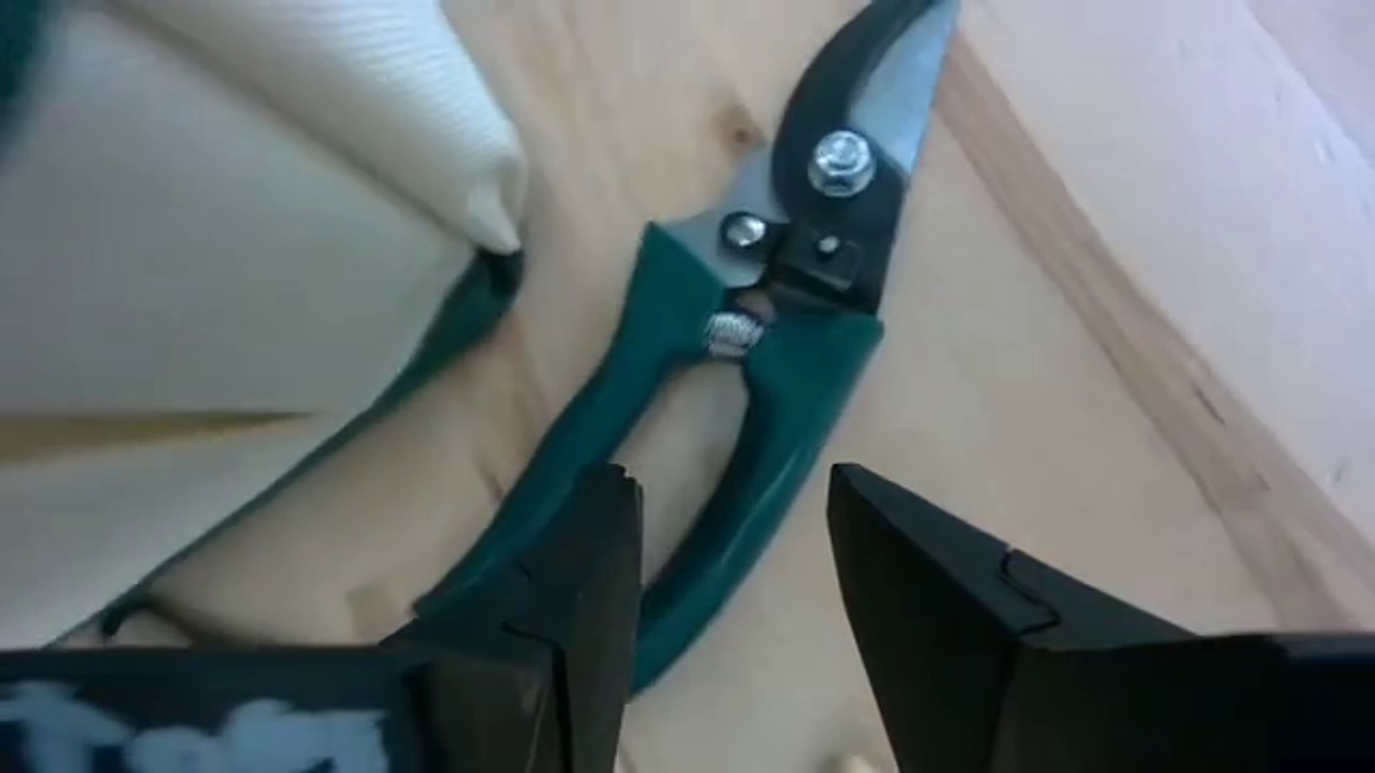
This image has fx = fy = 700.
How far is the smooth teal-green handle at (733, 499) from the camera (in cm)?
13.0
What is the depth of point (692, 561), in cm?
13.0
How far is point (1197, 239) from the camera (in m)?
0.127
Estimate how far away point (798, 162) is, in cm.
13.3
